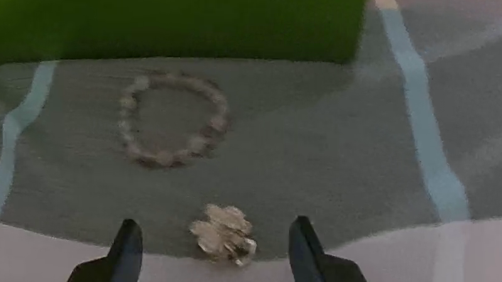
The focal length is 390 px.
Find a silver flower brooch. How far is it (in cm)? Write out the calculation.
Pixel: (224, 234)
Opposite edges: (203, 215), (252, 257)
Span in pixels = sqrt((252 - 203)**2 + (257 - 215)**2) = 65 px
Physical span ~ 2.6 cm
Distance = focal length * physical span / span in pixels = 390 * 2.6 / 65 = 15.6 cm
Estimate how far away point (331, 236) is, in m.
0.144
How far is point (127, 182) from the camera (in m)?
0.166
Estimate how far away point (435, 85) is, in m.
0.184
